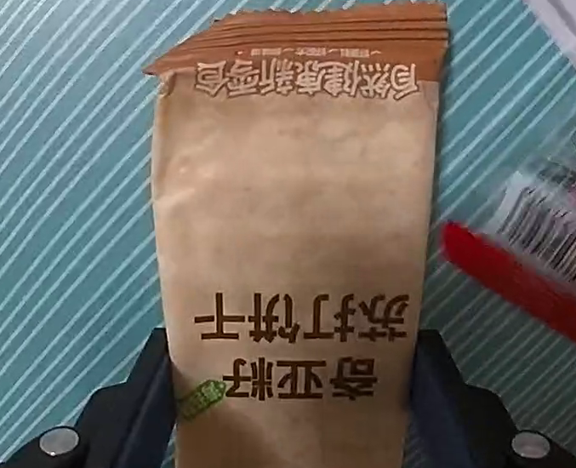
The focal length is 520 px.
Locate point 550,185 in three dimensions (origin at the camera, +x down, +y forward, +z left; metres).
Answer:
(-0.010, 0.106, -0.059)

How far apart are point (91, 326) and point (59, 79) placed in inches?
2.17

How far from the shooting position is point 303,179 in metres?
0.10

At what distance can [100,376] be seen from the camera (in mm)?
115

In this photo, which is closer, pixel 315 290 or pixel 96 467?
pixel 96 467

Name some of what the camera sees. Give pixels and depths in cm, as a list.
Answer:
- brown cracker packet (296,231): 9.9 cm

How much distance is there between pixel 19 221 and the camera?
0.11m

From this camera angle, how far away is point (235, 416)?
10.6 centimetres

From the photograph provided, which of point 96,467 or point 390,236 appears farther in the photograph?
point 390,236

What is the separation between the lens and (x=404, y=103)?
0.10 m

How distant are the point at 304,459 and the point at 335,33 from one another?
89mm

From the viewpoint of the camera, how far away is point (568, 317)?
0.374 ft

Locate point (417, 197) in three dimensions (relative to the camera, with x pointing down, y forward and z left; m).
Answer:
(-0.007, 0.100, -0.025)

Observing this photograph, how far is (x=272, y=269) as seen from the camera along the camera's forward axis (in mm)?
100

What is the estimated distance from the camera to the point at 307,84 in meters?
0.10

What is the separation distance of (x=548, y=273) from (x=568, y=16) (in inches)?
2.33
